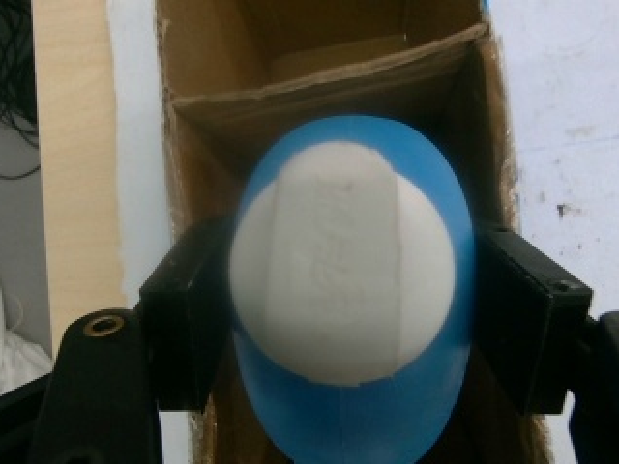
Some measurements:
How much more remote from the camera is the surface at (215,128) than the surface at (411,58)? 2.8cm
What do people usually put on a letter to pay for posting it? A postage stamp
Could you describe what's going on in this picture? Two black gripper fingers are on either side of a smooth blue object with a white round patch on top. Beneath it is an open cardboard box split into compartments, sitting on a pale surface. Some dark cables are visible off to the left.
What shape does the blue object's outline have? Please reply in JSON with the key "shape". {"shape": "oval"}
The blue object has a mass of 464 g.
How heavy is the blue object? 464 g
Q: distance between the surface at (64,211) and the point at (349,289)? 35.2cm
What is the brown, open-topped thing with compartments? It is a cardboard box.
